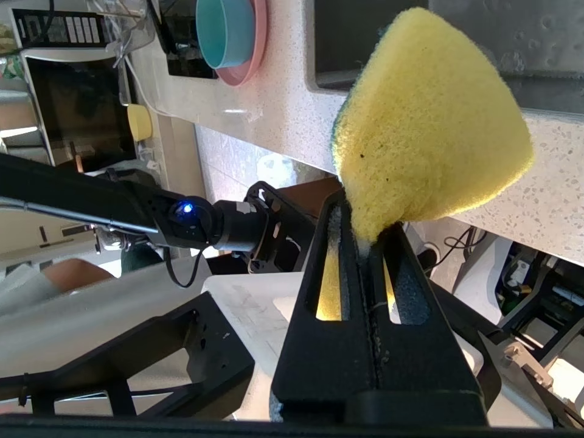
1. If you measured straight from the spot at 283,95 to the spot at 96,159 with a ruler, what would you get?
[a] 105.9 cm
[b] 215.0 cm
[a]
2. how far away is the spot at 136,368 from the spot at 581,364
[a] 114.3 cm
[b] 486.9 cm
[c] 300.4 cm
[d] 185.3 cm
[a]
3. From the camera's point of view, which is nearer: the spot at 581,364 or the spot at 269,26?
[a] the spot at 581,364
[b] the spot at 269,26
[b]
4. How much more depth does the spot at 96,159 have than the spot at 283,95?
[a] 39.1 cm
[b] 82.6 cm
[b]
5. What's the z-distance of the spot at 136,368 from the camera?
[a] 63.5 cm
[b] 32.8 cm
[b]
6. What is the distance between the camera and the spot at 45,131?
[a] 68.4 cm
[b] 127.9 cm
[b]
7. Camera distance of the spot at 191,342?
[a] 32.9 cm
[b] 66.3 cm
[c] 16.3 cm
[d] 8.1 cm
[a]
